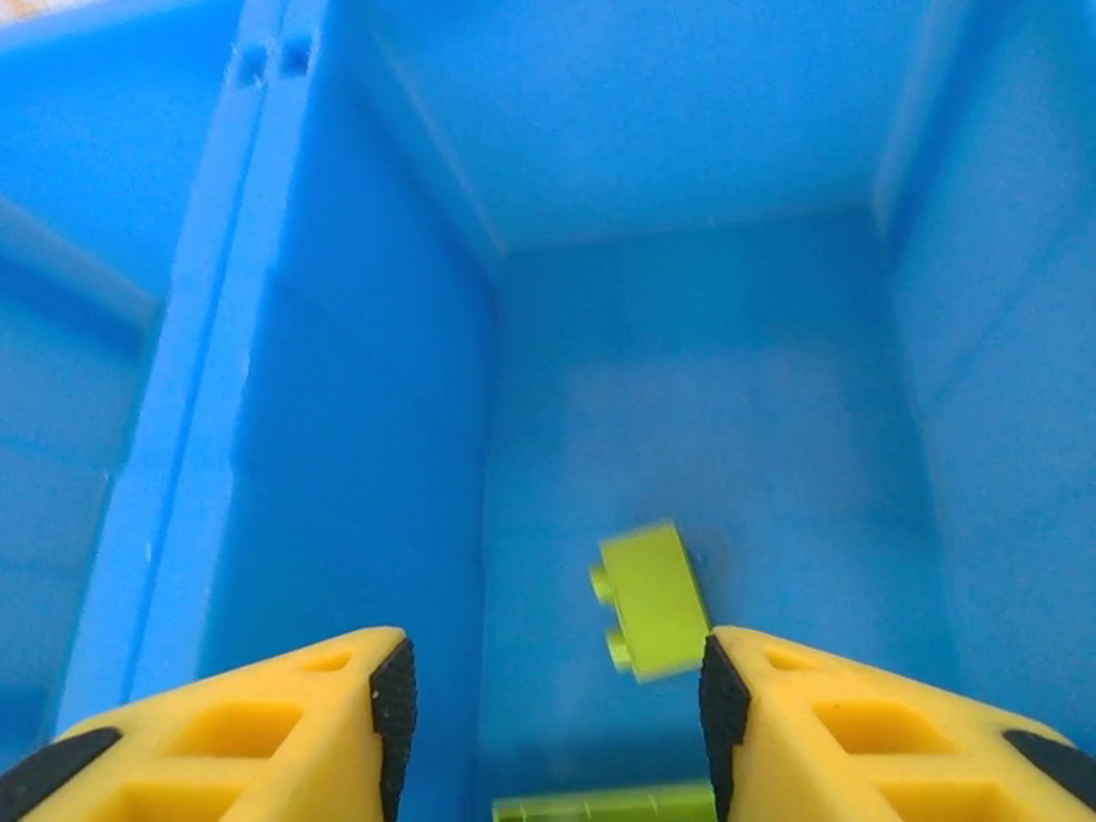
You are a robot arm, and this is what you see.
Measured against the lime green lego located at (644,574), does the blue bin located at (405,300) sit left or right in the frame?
Left.
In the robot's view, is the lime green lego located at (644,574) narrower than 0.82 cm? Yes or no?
No.
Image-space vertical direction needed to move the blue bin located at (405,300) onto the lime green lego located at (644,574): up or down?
Down.
